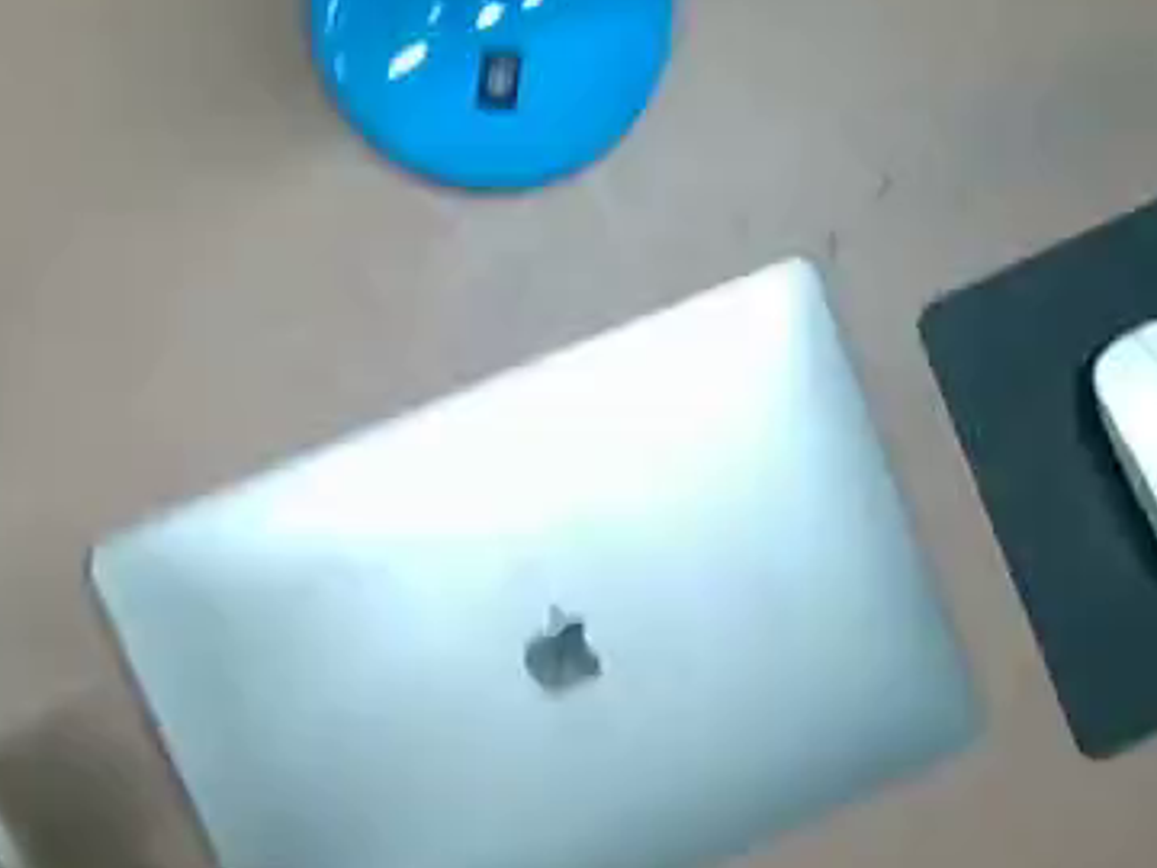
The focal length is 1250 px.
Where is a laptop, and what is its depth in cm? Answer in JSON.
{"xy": [576, 628], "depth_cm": 49.2}
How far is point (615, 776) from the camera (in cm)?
49.8
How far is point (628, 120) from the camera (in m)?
0.474
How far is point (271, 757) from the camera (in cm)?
48.5
